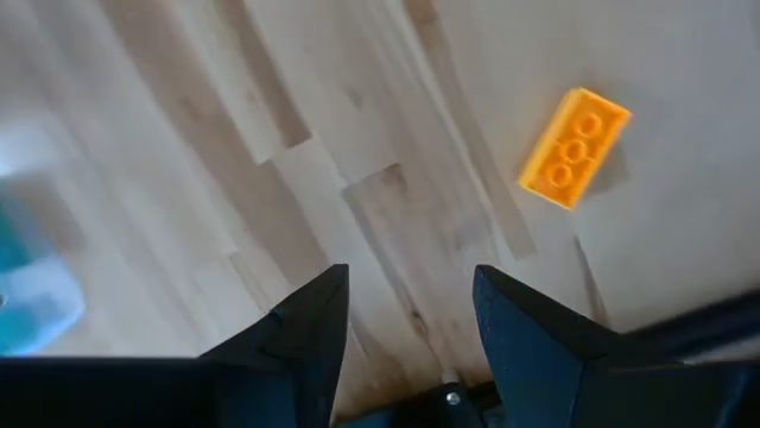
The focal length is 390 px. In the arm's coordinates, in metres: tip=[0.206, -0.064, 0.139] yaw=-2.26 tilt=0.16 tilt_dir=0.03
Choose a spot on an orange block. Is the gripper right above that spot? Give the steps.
Orange block: pixel (589, 119)
Going straight down, the gripper lands at: (422, 193)
Gap right in the image ~ 0.095 m
Gap up in the image ~ 0.048 m
Image right, in the arm's axes = (cos(yaw), sin(yaw)) = (cos(-2.26), sin(-2.26)) = (-0.636, -0.772)
Image up, in the arm's axes = (-sin(yaw), cos(yaw)) = (0.772, -0.636)
Move = gap right * image right + gap up * image up = 0.095 * (-0.636, -0.772) + 0.048 * (0.772, -0.636) = (-0.023, -0.104) m
Target = tip + move = (0.206, -0.064) + (-0.023, -0.104) = (0.183, -0.168) m
Length of the move = sqrt((-0.023)**2 + (-0.104)**2) = 0.107 m
Lined up (within 0.02 m)? 0.107 >= 0.02, so no
